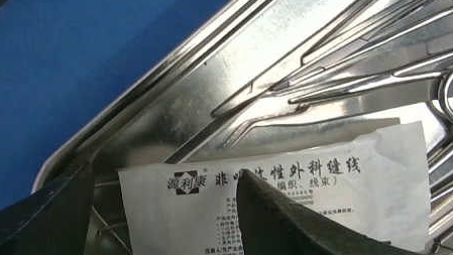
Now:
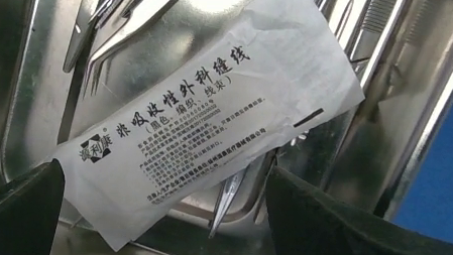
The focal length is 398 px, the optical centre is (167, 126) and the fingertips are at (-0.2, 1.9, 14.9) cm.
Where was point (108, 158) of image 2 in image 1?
[192, 197]
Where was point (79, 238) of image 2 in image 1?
[110, 245]
